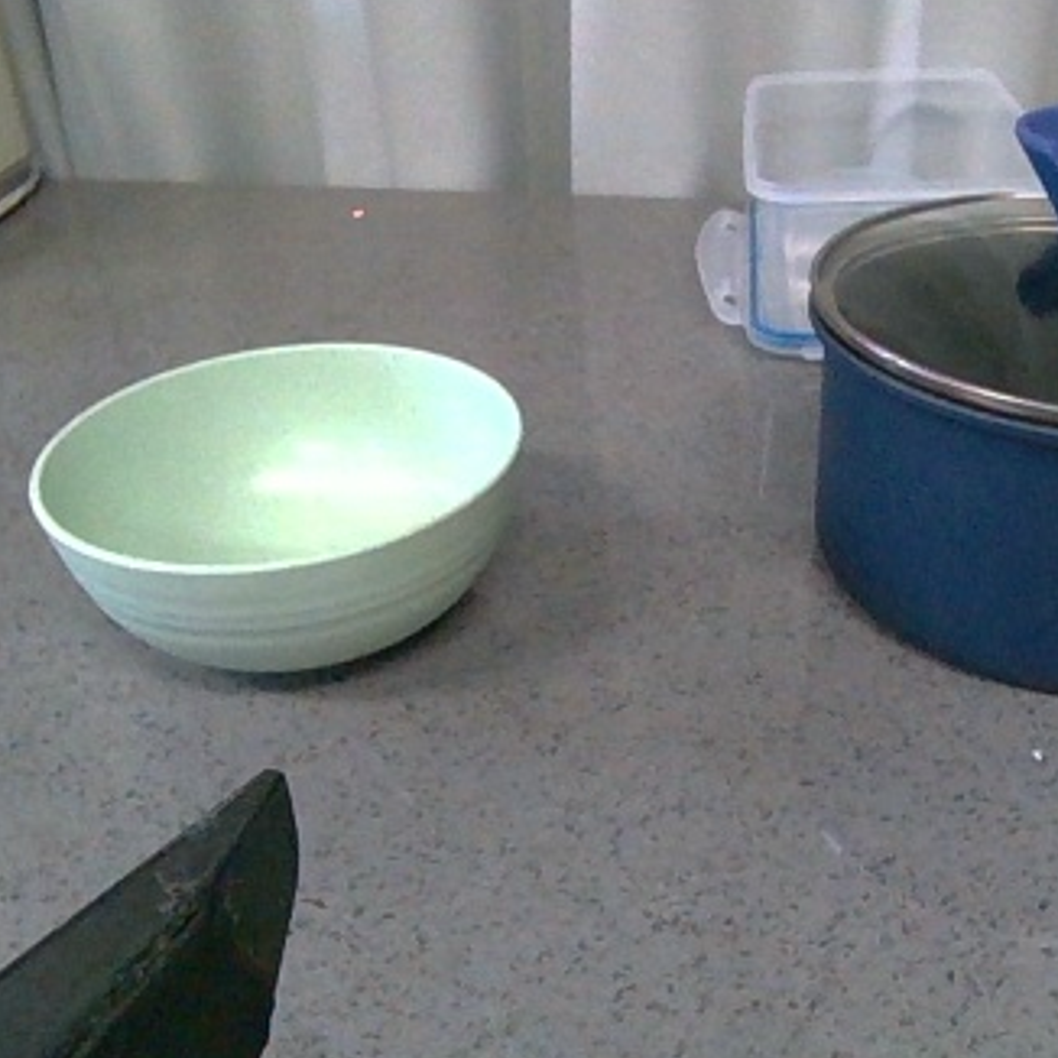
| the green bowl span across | 4.9 inches |
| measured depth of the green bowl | 16.5 inches |
